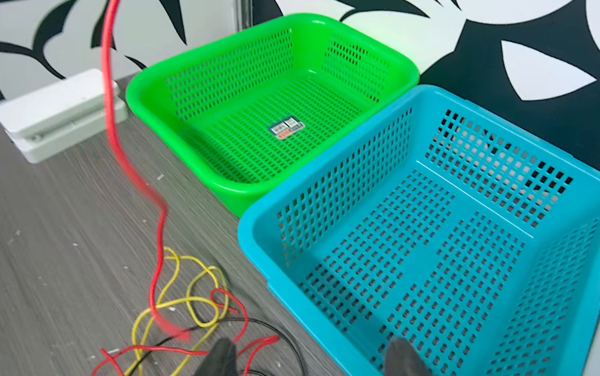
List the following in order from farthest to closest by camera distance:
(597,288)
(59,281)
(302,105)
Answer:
(302,105) → (59,281) → (597,288)

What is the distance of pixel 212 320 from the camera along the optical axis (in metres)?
0.359

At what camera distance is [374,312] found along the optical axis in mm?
363

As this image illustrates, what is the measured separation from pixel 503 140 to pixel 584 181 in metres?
0.095

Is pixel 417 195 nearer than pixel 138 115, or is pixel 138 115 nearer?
pixel 138 115

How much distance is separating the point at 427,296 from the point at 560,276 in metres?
0.129

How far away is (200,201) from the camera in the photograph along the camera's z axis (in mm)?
449

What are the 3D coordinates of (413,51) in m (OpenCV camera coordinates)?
(0.188, -0.211, 0.540)

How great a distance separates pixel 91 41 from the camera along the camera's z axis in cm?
60.0

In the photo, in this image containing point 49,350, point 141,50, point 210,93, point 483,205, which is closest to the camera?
point 49,350

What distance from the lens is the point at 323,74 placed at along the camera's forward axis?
0.629 meters

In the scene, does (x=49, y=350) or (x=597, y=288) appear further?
(x=49, y=350)

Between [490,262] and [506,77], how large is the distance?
9.59 inches

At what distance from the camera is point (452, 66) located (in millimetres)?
506

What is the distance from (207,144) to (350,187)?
0.733 feet

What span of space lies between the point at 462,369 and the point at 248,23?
2.403ft

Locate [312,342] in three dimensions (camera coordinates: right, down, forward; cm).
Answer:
(1.4, 13.9, 35.0)

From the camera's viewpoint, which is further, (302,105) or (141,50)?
(141,50)

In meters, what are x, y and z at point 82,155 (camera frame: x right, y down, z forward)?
(-0.298, -0.044, 0.487)

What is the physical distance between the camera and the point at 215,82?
20.73 inches

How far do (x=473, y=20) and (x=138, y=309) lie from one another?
533 mm

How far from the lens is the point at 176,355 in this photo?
1.111 ft

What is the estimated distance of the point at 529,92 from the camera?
0.447 metres
